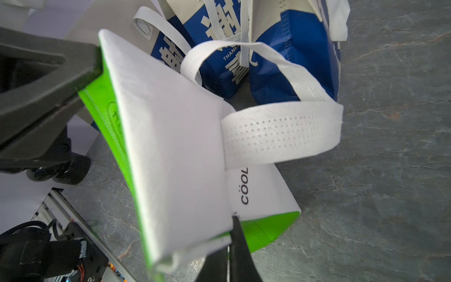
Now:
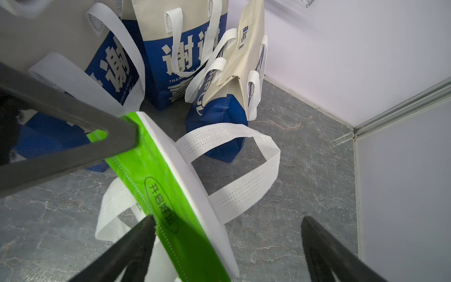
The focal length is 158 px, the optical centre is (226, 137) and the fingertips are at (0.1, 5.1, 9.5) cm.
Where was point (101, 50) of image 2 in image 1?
[155, 51]
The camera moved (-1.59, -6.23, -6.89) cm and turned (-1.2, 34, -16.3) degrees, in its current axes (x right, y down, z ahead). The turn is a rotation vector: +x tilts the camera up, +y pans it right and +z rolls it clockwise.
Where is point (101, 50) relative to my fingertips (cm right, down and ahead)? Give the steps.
Same point in image 1: (155, 51)
Lens distortion: small
Corrected for the turn = (155, 51) rotated by (1.2, -34, 16.3) degrees = (31, -53)
Shift in y = -53 − 50 = -103 px
Pixels from centre = -53 − 137 = -190 px
Depth = (focal length × move down − pixels from centre × move ahead) / shift = (158 × (-6.23) − (-190) × (-6.89)) / (-103) = (-984.34 − 1309.1) / (-103) = -2293.44 / (-103) = 22.3 cm
Right of the camera ≈ -17.8 cm
Down from the camera ≈ -11.4 cm
From the fingertips = (right, down, depth) − fingertips = (-17.8, -11.4, 22.3) − (0.1, 5.1, 9.5) = (-17.9, -16.5, 12.8) cm
Would closing now pinch that exact spot? no
